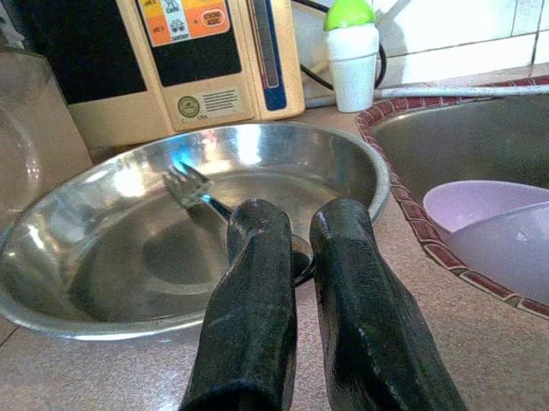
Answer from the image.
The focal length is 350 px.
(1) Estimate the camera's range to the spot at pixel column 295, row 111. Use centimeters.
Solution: 31.0 centimeters
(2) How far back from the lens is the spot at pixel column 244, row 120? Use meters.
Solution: 0.311 meters
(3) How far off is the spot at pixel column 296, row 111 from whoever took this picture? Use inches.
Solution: 12.2 inches
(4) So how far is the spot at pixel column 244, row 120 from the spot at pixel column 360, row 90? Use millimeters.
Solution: 128 millimeters
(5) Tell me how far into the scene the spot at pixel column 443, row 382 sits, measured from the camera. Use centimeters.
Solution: 5.4 centimeters
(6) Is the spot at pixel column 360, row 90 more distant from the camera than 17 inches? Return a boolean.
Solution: false
